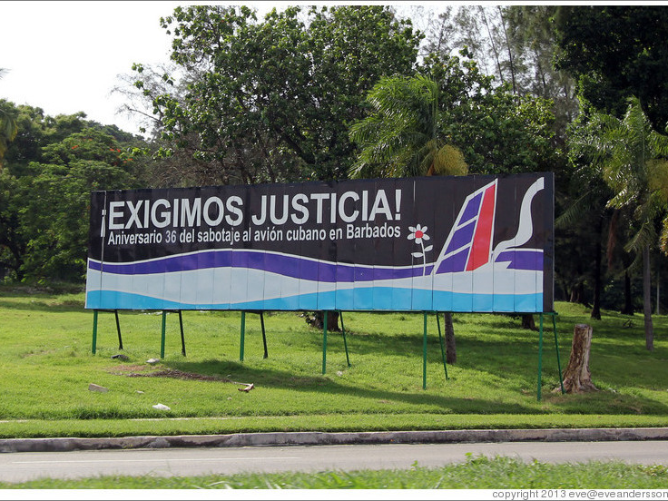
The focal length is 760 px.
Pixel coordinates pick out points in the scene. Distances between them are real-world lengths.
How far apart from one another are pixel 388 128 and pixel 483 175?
5667 mm

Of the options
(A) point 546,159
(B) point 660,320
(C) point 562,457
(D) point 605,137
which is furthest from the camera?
(B) point 660,320

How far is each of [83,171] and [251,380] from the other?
29235 millimetres

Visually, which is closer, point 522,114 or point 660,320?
point 522,114

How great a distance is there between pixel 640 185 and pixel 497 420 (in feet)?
53.8

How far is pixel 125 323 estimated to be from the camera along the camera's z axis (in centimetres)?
2922

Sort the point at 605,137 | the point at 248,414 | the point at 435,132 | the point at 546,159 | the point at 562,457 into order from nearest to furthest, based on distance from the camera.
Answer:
the point at 562,457
the point at 248,414
the point at 435,132
the point at 605,137
the point at 546,159

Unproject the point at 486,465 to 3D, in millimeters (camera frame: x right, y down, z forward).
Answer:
(1699, 2399, 8495)

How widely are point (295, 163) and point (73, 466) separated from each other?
20394 mm

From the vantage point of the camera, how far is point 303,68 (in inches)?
1113

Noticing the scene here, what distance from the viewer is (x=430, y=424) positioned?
1356 cm

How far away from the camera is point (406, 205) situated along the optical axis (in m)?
18.5

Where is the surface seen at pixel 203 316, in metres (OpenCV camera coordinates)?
(-5.64, 2.85, 32.81)

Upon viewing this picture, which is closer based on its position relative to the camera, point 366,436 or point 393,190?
point 366,436

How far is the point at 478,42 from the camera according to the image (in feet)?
149

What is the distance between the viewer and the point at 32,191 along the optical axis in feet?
146

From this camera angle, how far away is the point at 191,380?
57.7 feet

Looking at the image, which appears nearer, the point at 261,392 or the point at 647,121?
the point at 261,392

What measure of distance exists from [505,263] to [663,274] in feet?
124

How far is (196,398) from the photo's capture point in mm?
15554

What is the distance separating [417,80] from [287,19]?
27.8ft

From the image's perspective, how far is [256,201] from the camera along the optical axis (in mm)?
19769

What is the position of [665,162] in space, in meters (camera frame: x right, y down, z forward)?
(11.68, -3.09, 26.80)
